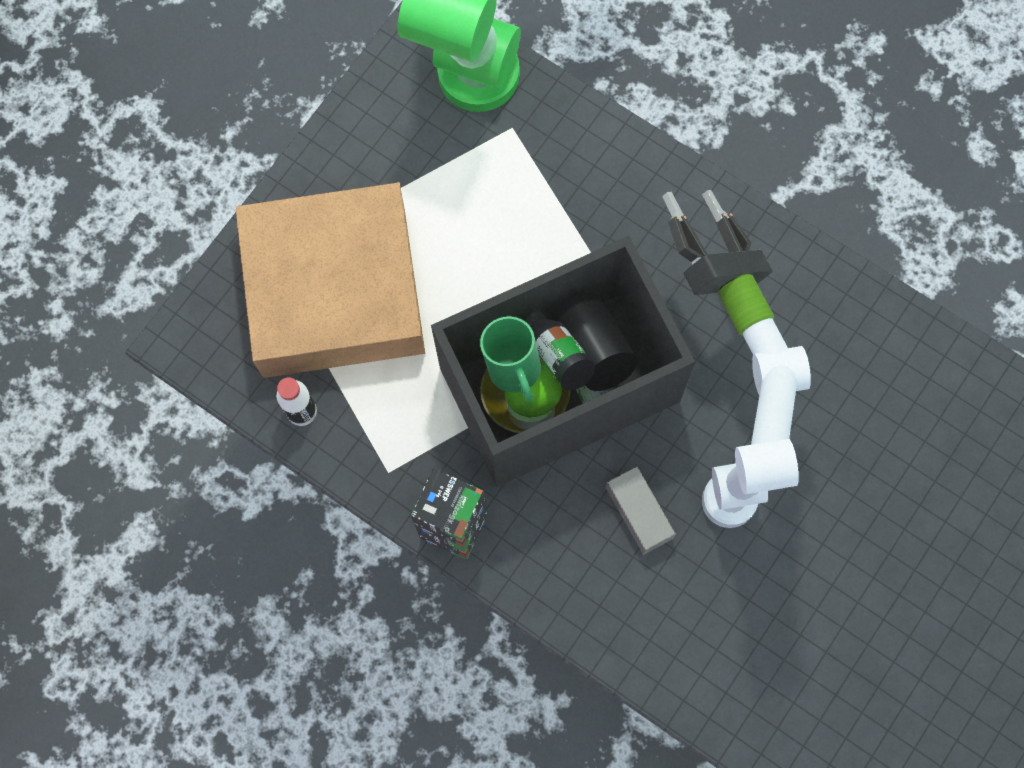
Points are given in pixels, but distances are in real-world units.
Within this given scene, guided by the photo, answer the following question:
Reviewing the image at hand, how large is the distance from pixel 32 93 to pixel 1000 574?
2303 millimetres

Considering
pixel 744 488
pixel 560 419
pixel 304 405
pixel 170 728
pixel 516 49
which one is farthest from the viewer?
pixel 170 728

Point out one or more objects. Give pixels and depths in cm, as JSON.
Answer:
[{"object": "mug", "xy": [511, 355], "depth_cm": 216.6}, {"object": "block", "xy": [640, 510], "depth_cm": 222.2}]

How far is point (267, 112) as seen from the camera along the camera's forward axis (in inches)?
133.99

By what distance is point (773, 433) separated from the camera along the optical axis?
6.390 ft

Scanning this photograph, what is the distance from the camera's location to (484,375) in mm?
2277

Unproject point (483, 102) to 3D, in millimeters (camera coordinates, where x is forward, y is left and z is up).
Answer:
(2402, 44, 434)

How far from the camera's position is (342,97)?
8.013 feet

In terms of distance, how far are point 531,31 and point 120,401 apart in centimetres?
120.0

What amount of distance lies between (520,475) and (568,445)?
93 millimetres

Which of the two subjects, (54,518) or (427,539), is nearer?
(427,539)

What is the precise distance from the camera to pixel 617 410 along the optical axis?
7.087ft

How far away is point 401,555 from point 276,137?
37.72 inches

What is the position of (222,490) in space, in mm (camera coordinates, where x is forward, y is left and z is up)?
(3187, 592, -218)

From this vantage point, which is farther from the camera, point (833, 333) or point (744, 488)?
point (833, 333)

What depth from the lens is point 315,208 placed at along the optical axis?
2295 millimetres

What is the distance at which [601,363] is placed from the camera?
2.147 metres

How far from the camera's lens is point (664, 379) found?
211.2cm
